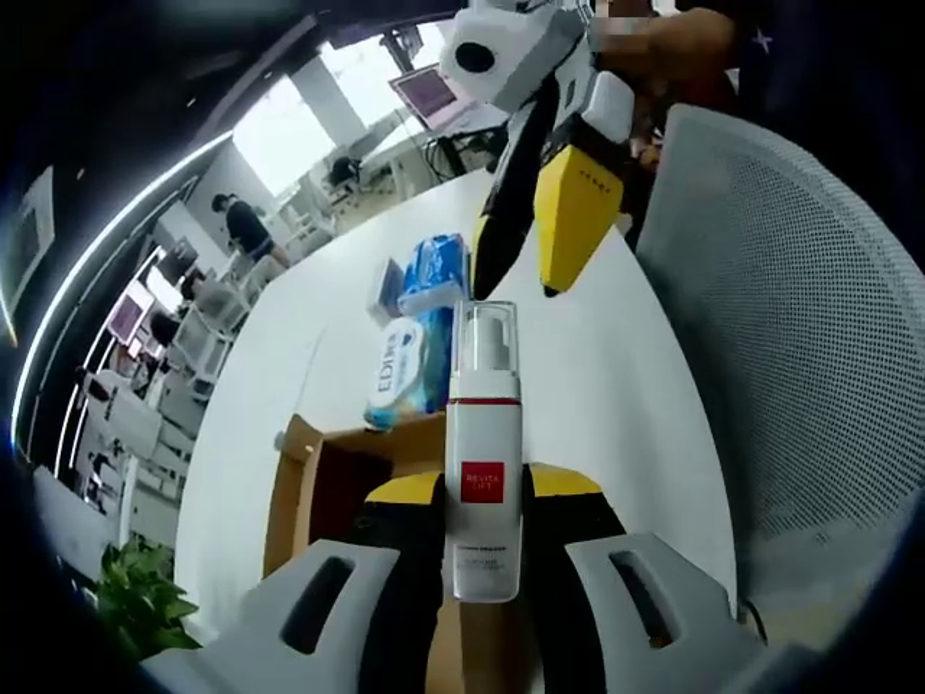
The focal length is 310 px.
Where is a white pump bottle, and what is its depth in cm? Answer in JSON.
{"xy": [482, 463], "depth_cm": 9.9}
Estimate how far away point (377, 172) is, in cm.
379.5
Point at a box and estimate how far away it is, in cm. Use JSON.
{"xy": [311, 492], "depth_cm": 23.1}
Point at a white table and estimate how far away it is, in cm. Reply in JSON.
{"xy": [622, 376], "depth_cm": 27.7}
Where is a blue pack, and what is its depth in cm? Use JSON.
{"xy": [434, 268], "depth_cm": 42.1}
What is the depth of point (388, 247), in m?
0.67
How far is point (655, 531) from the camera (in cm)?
17.8
